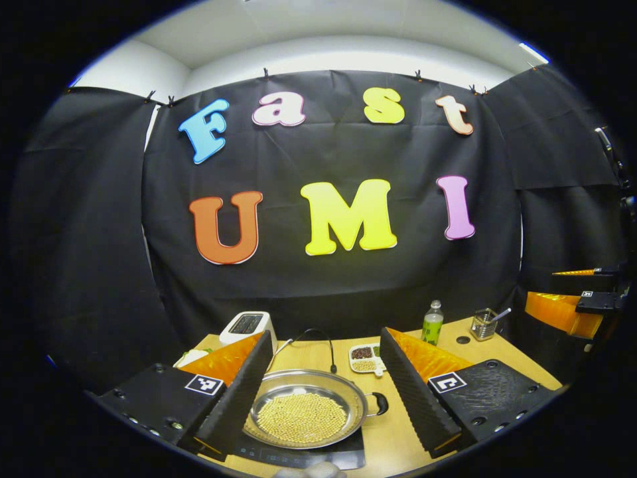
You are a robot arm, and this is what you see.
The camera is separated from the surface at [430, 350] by 9.3 cm.
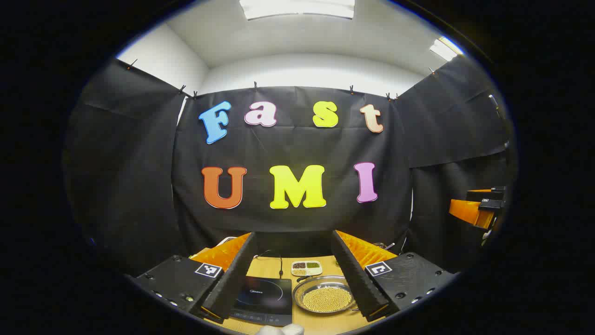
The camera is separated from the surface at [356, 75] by 107.3 cm.
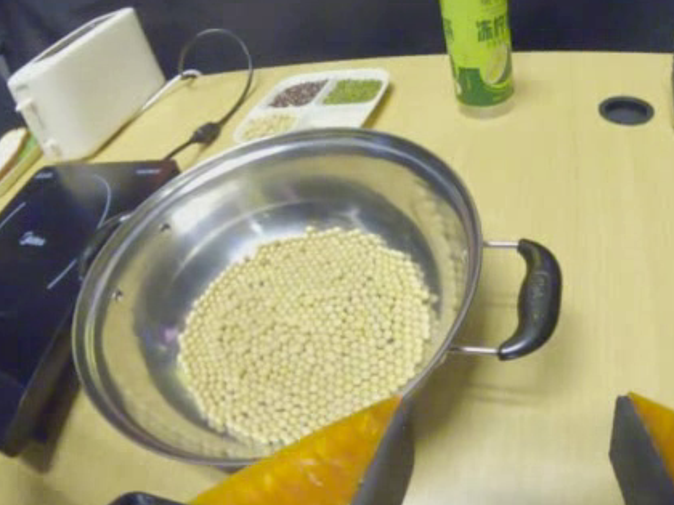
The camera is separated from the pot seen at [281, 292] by 34.9 cm.
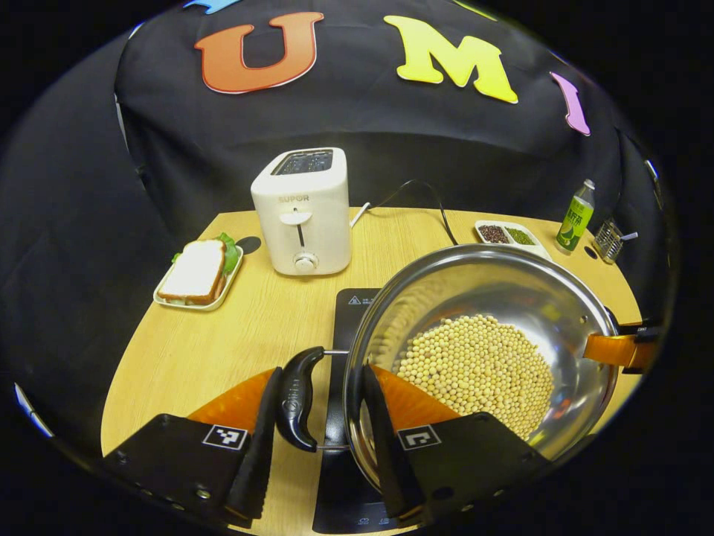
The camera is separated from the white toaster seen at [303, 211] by 26.3 cm.
